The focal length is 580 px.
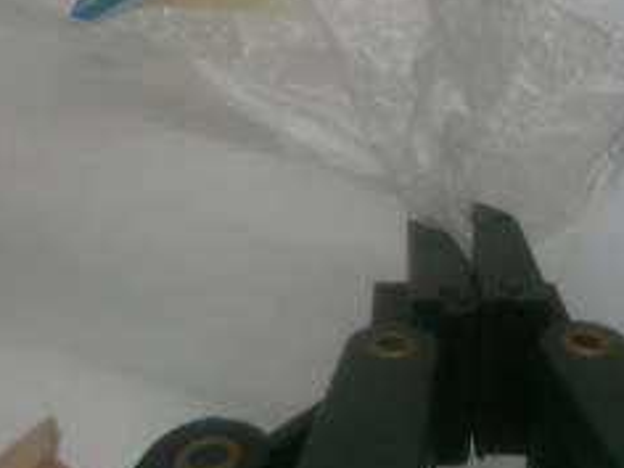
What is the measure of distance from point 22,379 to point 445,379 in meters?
0.167

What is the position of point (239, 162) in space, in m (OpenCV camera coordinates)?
(-0.028, -0.029, 0.240)

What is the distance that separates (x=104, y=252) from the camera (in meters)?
0.226

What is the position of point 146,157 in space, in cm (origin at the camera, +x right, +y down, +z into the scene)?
(-6.6, -3.2, 24.8)

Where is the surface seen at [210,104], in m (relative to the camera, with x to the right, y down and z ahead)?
(-0.044, -0.057, 0.261)

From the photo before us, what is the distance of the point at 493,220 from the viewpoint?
3.99 inches

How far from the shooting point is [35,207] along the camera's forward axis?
241mm

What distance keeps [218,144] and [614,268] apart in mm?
165

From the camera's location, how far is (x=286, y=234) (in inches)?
8.73

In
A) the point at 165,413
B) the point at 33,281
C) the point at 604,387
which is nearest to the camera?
the point at 604,387

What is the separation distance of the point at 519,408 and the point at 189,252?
16.4 cm

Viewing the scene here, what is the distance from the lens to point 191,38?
0.200 m

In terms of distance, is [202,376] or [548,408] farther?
[202,376]

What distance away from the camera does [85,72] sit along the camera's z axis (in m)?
0.283

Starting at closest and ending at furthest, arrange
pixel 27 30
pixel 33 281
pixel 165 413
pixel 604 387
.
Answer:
pixel 604 387 → pixel 165 413 → pixel 33 281 → pixel 27 30

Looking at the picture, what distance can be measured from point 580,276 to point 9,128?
24.3 cm

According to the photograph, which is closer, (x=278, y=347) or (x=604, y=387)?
(x=604, y=387)

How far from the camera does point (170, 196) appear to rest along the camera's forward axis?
235 mm

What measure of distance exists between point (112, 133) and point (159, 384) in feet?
0.380

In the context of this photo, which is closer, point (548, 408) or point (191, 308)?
point (548, 408)

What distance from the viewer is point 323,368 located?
0.192 meters

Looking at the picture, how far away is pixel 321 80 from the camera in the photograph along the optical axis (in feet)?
0.596

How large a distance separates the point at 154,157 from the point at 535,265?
194mm
